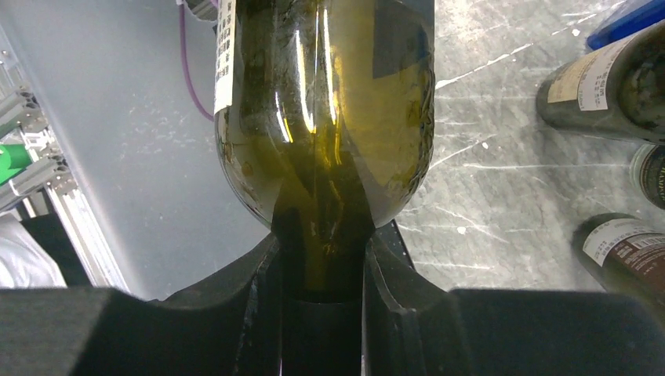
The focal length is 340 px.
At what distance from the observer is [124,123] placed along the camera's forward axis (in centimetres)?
54.3

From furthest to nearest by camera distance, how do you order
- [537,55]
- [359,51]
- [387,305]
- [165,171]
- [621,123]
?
[165,171]
[537,55]
[621,123]
[359,51]
[387,305]

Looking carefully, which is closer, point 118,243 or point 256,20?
point 256,20

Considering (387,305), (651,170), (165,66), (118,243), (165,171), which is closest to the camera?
(387,305)

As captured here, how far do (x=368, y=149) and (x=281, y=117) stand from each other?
0.080ft

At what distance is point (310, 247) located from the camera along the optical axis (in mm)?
105

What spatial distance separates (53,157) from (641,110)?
2.576 feet

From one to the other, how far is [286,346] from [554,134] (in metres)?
0.381

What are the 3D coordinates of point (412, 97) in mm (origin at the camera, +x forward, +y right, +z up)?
(97, 21, 25)

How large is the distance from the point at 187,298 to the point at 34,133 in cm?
75.8

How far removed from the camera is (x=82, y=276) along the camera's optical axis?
2.128ft

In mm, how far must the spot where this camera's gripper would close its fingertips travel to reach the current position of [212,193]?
412

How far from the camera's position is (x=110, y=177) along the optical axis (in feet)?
1.883

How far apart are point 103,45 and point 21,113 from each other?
21.2 cm

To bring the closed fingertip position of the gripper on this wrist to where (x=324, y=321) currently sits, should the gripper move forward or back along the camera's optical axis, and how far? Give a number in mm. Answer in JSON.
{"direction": "back", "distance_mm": 43}

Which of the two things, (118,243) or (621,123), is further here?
(118,243)

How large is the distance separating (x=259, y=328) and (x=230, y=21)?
3.33 inches

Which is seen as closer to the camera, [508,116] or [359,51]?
[359,51]

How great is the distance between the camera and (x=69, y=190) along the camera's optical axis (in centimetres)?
61.3

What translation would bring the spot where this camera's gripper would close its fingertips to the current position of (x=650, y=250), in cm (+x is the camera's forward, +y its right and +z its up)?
(12.0, 25.5, -3.2)

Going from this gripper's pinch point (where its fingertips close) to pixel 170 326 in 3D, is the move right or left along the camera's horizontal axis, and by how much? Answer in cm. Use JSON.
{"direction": "left", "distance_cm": 1.8}

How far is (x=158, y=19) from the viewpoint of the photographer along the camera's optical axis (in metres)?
0.488

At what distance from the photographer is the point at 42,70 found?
0.576m

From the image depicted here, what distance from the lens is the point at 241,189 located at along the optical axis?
10.6cm

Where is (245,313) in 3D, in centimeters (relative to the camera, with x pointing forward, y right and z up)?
(7.8, -2.2, -2.9)

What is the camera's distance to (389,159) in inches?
3.77

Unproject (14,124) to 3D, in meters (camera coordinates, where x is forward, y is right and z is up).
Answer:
(0.600, -0.577, 0.111)
